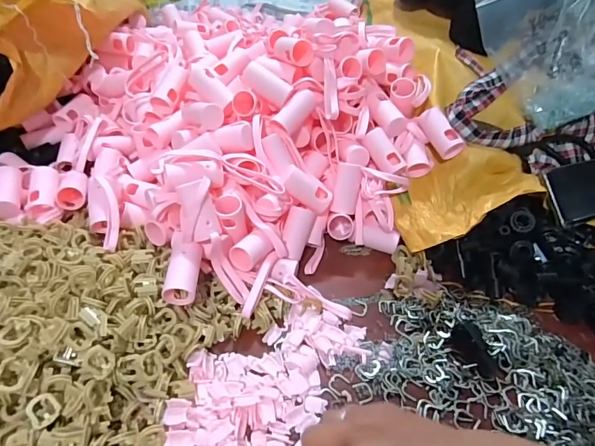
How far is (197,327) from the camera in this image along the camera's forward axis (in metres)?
0.400

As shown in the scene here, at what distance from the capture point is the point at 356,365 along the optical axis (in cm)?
40.8

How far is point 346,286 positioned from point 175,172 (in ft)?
0.774

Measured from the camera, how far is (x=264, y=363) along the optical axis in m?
0.404

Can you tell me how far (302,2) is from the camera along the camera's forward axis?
3.329 ft

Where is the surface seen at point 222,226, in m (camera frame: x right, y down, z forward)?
(-0.083, 0.004, 0.439)

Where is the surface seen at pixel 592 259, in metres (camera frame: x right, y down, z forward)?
(0.342, 0.042, 0.464)

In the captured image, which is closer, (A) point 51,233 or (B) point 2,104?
(A) point 51,233

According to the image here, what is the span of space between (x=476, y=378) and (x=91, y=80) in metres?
0.653

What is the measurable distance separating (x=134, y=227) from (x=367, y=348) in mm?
297

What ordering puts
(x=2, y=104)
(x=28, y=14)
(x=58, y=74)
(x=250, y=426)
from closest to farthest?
1. (x=250, y=426)
2. (x=28, y=14)
3. (x=2, y=104)
4. (x=58, y=74)

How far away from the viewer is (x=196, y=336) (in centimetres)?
39.4

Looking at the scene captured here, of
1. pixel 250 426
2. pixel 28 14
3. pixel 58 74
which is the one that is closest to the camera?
pixel 250 426

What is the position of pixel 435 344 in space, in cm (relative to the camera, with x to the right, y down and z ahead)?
(14.8, 13.0, 42.8)

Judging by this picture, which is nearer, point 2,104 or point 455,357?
point 455,357

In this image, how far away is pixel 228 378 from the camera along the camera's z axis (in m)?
0.385

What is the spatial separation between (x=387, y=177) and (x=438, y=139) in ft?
0.261

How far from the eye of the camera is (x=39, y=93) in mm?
553

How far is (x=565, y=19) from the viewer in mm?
491

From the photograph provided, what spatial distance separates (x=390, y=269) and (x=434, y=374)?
0.450 feet

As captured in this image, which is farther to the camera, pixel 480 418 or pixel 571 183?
pixel 571 183

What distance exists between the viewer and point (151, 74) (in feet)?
1.907

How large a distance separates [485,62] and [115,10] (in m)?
0.553
